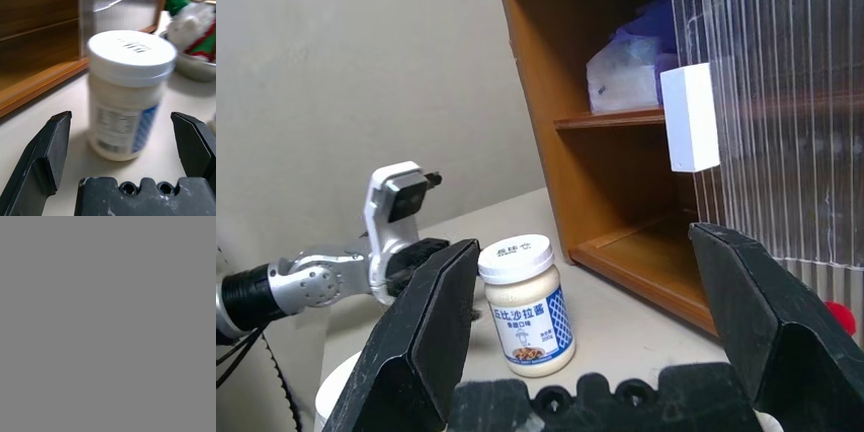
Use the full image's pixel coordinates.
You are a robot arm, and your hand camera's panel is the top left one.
I'm curious how long the bottle at pixel <128, 92> is.
Answer: The estimated length of the bottle at pixel <128, 92> is 108 mm.
Does the bottle at pixel <128, 92> stretch wider than 70 mm? Write 1 for yes and 0 for no.
Answer: 0
